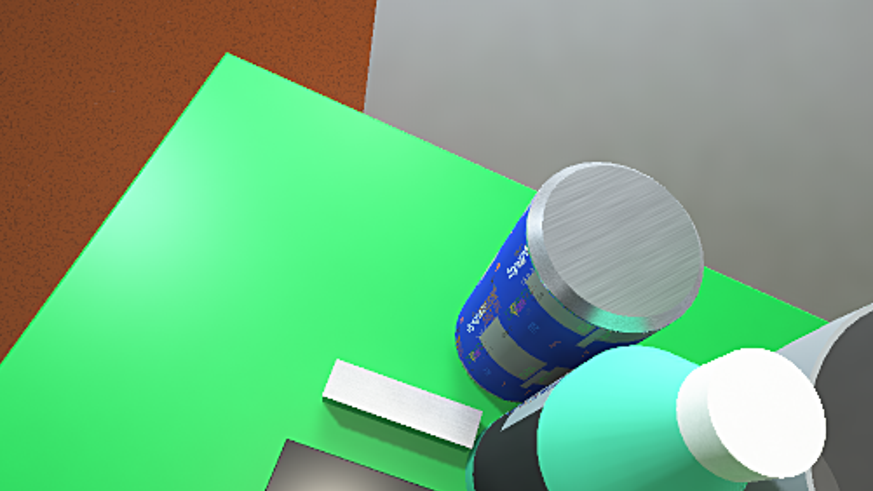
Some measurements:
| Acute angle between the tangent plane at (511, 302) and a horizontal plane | 90° |
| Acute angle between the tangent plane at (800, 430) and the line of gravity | 90° |
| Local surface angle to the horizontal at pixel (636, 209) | 0° |
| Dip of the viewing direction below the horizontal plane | 62° |
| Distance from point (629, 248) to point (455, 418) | 12.1 centimetres |
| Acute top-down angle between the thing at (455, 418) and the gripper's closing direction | 17° |
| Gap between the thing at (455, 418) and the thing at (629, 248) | 1.3 centimetres |
